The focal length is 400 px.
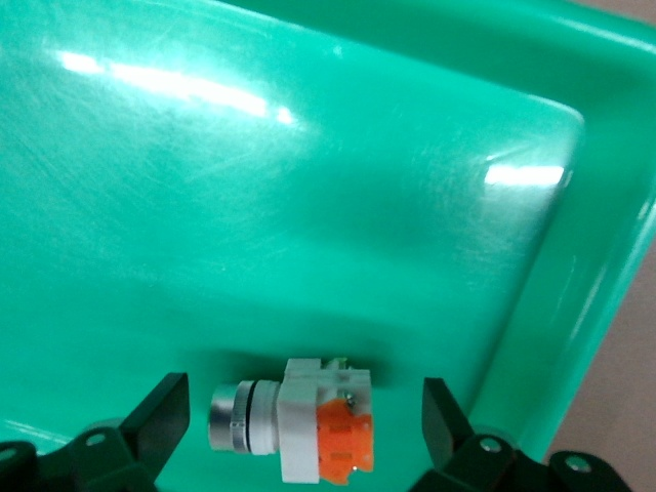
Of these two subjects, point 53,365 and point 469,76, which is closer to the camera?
point 469,76

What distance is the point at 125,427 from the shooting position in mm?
115

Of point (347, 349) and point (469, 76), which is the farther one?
point (347, 349)

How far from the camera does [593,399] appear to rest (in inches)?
6.80

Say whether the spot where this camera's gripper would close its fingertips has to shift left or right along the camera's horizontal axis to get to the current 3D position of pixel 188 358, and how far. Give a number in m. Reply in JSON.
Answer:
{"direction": "left", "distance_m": 0.052}

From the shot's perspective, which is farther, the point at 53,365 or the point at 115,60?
the point at 53,365

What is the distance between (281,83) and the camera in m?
0.14

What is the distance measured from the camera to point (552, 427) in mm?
145

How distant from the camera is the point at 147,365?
17.4 cm

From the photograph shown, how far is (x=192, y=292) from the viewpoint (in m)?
0.16

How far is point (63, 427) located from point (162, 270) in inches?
3.80

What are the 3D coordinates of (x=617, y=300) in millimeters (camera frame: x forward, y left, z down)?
(133, -96, 17)

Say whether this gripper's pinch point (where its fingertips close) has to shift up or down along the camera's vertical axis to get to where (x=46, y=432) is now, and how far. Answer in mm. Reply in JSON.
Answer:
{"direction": "down", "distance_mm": 23}

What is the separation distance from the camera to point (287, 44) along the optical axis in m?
0.14

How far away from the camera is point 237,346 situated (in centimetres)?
17.0

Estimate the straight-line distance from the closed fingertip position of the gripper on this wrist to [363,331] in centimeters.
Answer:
3.7

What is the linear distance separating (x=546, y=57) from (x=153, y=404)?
0.17 meters

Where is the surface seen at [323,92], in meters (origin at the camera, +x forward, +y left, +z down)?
(0.143, 0.003, -0.057)

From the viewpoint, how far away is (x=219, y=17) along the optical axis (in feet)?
0.45

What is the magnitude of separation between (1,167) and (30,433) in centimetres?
12.3

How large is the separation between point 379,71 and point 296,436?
0.13 m

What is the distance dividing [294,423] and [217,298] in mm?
58

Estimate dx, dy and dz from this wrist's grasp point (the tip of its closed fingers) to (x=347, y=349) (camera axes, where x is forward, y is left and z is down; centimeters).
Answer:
(0.4, -1.7, -2.1)

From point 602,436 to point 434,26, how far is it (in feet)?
0.61

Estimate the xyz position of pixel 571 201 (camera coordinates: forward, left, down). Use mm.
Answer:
(146, -89, -18)
